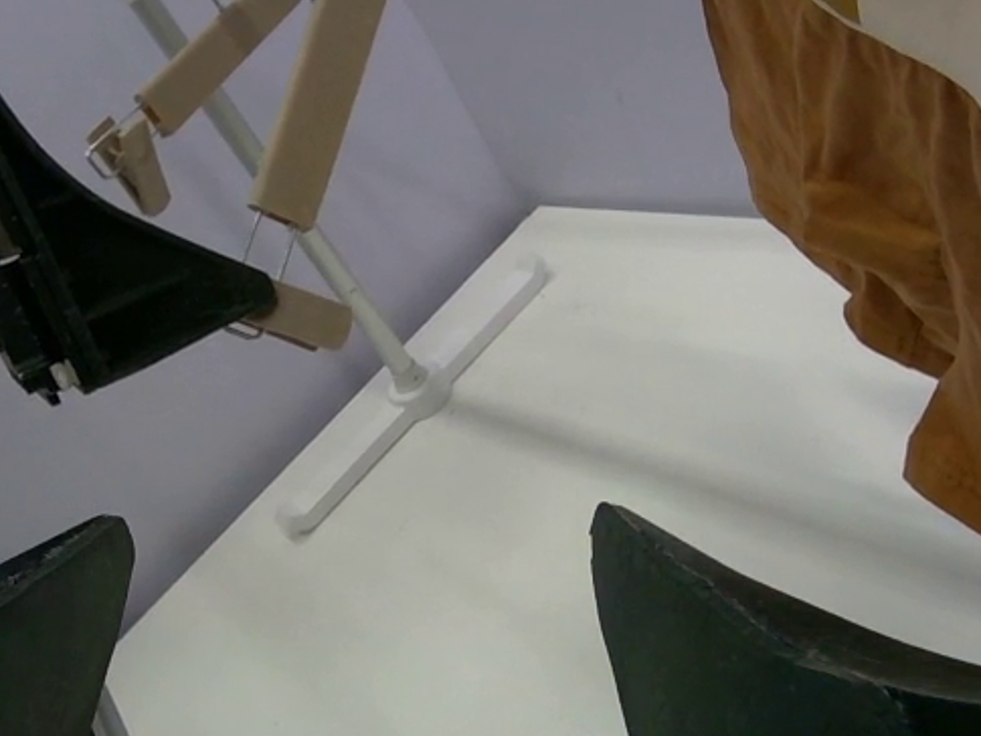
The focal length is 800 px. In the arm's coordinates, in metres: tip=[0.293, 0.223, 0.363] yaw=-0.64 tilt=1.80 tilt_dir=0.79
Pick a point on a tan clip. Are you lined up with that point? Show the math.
Tan clip: at (128, 152)
Spot straight below the gripper: below the image
Offset right in the image ≈ -0.126 m
Offset up in the image ≈ 0.329 m
Image right, in the arm's axes = (cos(yaw), sin(yaw)) = (cos(-0.64), sin(-0.64)) = (0.802, -0.597)
Image up, in the arm's axes = (-sin(yaw), cos(yaw)) = (0.597, 0.802)
Move = offset right × image right + offset up × image up = -0.126 × (0.802, -0.597) + 0.329 × (0.597, 0.802) = (0.095, 0.339) m
New position = tip + move = (0.293, 0.223) + (0.095, 0.339) = (0.388, 0.562) m
Length of the move = √(0.095² + 0.339²) = 0.352 m
Lined up (within 0.02 m)? 0.352 ≥ 0.02, so no
